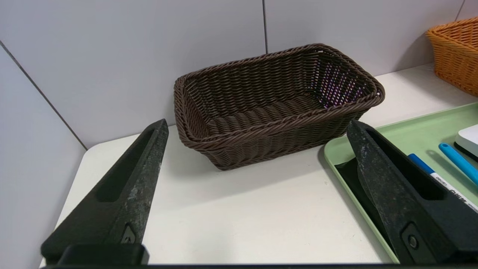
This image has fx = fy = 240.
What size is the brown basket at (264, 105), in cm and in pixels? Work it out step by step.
True span ≈ 29.6 cm
Opposite edges: (177, 128), (376, 80)
Span in pixels = √((376 − 177)² + (128 − 80)²) = 205 px
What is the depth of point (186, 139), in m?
0.316
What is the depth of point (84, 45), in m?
0.382
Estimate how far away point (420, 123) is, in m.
0.404
